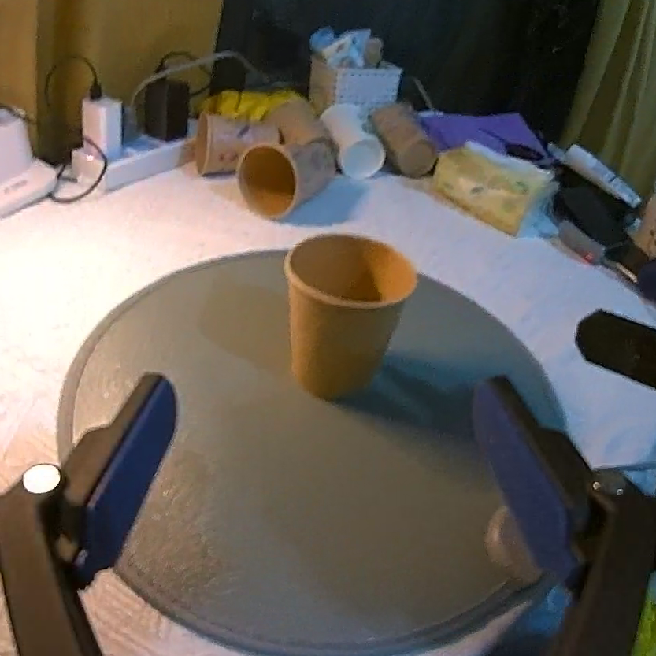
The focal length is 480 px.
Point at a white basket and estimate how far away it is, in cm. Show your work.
Position in the image: (370, 90)
Opposite edges: (310, 86), (397, 93)
Span in pixels = sqrt((397 - 310)^2 + (93 - 86)^2) = 87 px
Real span: about 11.8 cm
Distance = focal length * real span / span in pixels = 480 * 11.8 / 87 = 65.1 cm
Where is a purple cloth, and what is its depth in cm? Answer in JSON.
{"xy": [497, 132], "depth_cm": 68.3}
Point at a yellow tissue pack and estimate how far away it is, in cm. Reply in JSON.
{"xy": [492, 185], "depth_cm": 49.5}
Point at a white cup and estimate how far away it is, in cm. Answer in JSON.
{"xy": [361, 153], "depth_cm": 55.2}
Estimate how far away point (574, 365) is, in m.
0.33
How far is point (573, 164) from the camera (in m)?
0.59
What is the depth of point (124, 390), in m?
0.26
